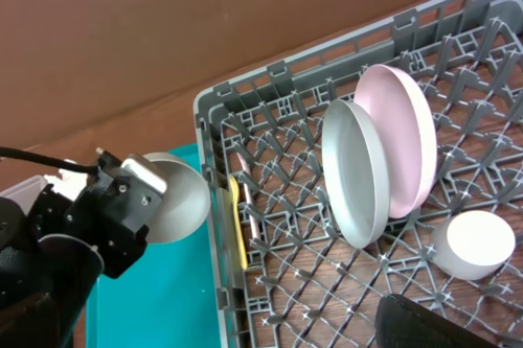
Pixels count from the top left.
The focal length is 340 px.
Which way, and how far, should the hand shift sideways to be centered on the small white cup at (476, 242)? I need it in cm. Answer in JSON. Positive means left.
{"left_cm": -26.8}
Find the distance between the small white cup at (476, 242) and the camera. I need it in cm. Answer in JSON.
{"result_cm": 34.8}
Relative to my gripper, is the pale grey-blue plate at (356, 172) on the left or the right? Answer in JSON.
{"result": "right"}
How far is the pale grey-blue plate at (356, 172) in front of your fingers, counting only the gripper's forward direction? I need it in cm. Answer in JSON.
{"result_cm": 33.3}
